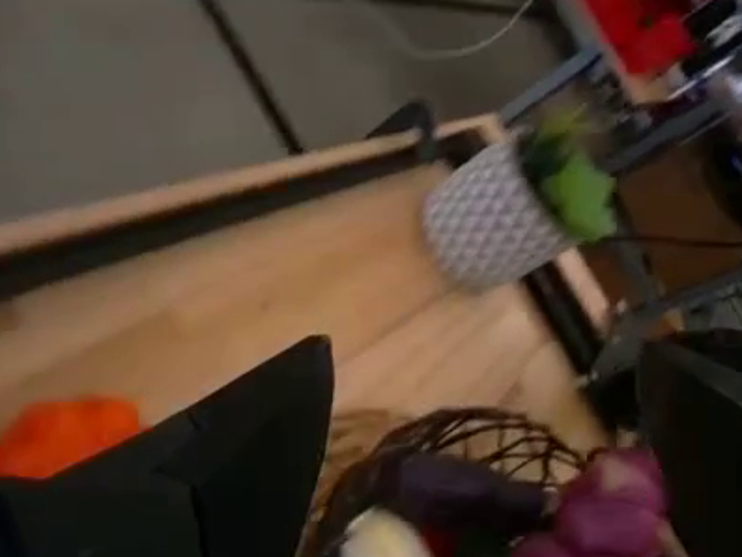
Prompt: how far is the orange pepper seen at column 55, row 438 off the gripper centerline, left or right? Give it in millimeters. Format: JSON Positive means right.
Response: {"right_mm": -177}

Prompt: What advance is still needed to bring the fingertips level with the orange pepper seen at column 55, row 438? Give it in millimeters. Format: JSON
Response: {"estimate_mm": 120}

